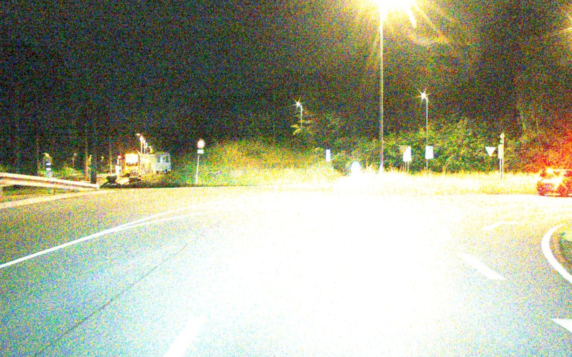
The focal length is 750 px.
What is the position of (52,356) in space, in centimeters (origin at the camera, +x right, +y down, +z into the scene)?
(-181, 132, 599)

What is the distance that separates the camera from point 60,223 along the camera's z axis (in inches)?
680

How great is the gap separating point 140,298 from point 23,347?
7.04ft

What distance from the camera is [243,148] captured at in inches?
2040

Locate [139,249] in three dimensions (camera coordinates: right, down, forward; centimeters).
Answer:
(-249, 116, 1300)

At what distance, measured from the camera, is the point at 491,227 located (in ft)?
67.6

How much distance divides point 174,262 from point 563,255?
7.65 meters

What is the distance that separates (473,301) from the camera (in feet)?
28.0

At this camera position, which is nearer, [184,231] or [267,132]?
[184,231]

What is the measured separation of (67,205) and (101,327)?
16647mm

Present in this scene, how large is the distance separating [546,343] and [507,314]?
1.30 m

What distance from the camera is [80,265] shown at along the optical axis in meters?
10.9

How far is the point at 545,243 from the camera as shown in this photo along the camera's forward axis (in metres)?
16.2

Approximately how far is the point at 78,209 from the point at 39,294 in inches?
507

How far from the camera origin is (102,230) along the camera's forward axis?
15.9 m

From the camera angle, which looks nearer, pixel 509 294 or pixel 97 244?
pixel 509 294

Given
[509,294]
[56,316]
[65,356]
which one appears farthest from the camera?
[509,294]

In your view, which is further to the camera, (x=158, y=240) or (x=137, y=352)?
(x=158, y=240)

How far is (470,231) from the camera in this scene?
1889 centimetres

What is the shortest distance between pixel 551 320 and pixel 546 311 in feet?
2.19

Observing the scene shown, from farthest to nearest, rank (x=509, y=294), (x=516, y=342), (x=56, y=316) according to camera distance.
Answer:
(x=509, y=294) → (x=56, y=316) → (x=516, y=342)

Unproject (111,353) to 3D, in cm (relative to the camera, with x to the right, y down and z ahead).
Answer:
(-139, 133, 610)

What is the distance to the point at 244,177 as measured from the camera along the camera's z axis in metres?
47.6
